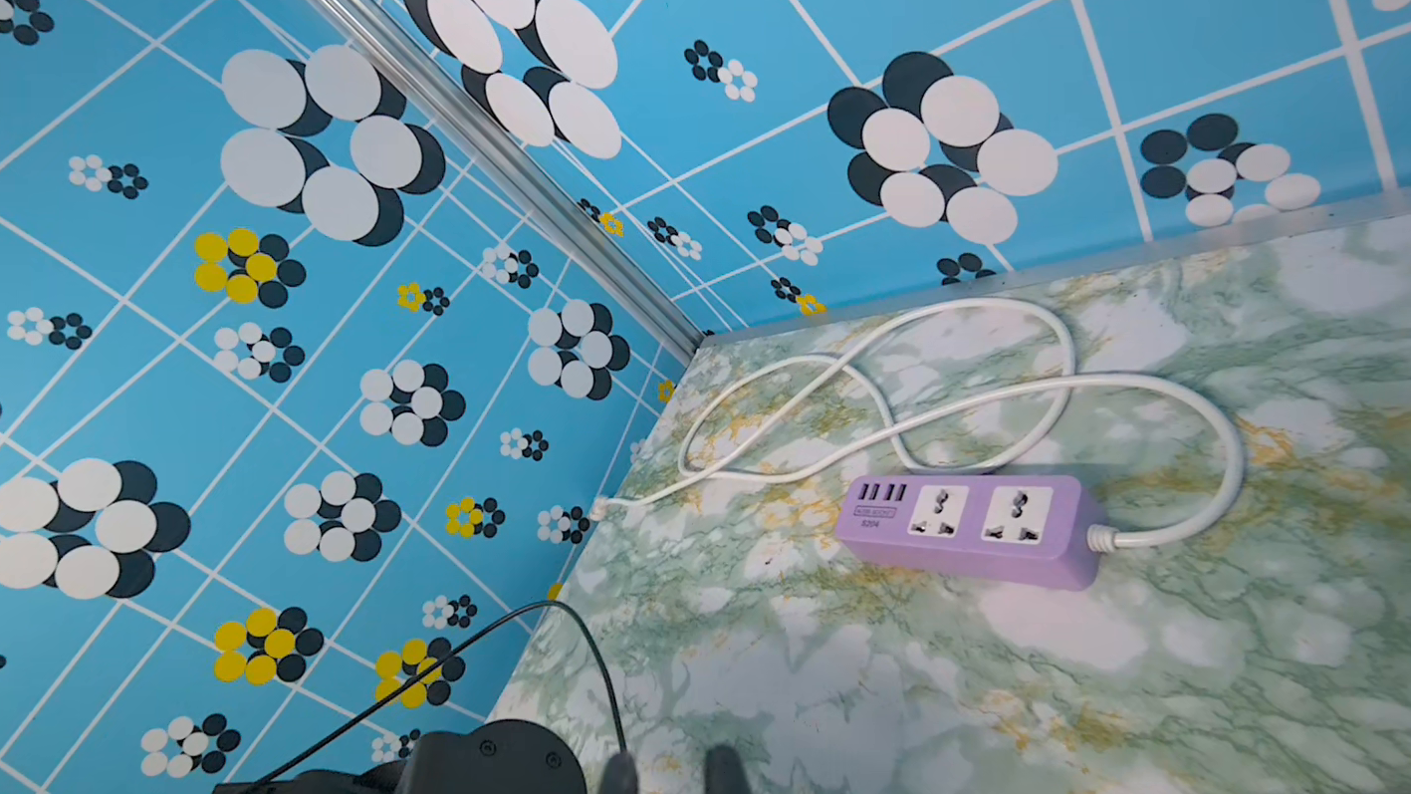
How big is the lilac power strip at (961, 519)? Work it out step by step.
Physical size ≈ 15.0 cm
Edge pixels: (842, 506), (1085, 534)
Size in the image = √((1085 - 842)² + (534 - 506)²) = 245 px
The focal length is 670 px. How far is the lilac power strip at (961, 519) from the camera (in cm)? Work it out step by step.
Distance = focal length × physical size / size in the image = 670 × 15.0 / 245 = 41.0 cm
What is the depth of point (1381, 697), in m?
0.25
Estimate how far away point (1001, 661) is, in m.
0.36
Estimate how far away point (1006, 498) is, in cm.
38.2
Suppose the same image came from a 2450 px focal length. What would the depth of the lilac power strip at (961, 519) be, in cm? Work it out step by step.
Distance = focal length × physical size / size in the image = 2450 × 15.0 / 245 = 150.0 cm
